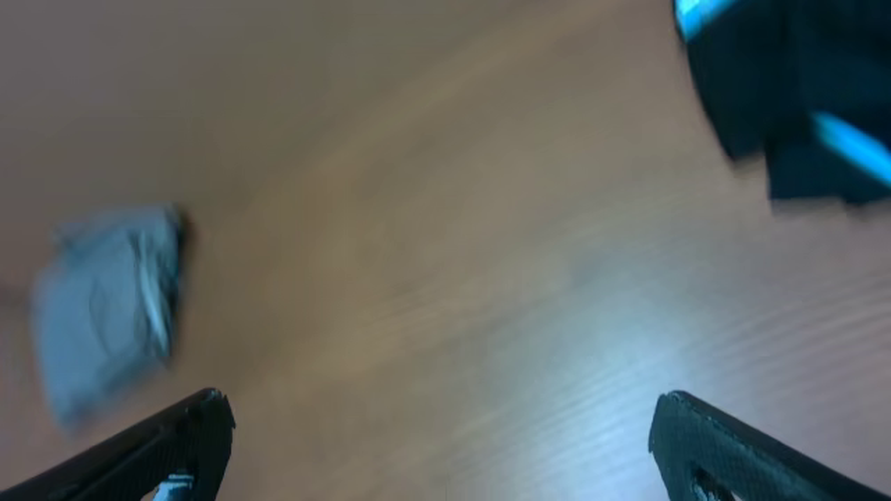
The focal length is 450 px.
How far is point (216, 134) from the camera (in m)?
0.728
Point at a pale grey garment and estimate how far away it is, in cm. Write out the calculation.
Position in the image: (106, 292)
Endpoints: (106, 215), (106, 401)
Apparent span = 401 - 215 = 186 px
Real span: about 33.1 cm
Distance from the camera = focal length * real span / apparent span = 450 * 33.1 / 186 = 80.1 cm
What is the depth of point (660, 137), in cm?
47.5
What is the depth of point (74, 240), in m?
0.825
